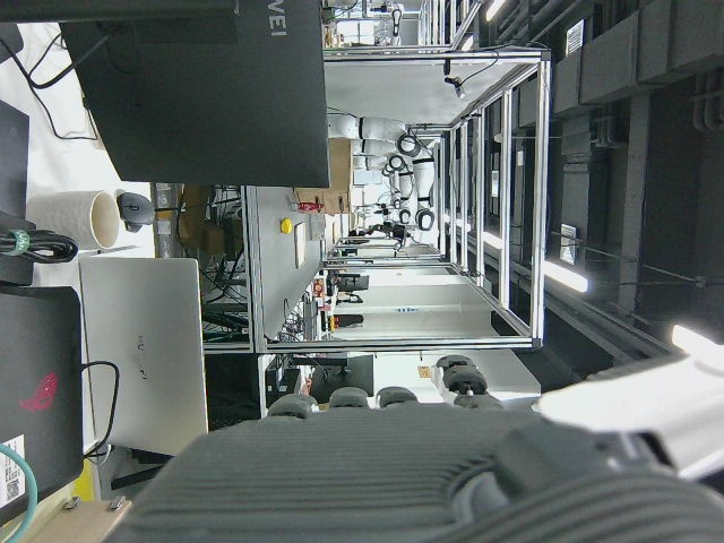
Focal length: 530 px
[INFO] pixel column 35, row 394 camera range (inches): 27
[INFO] pixel column 134, row 210 depth value (inches): 34
[INFO] pixel column 686, row 451 depth estimate (inches): 6
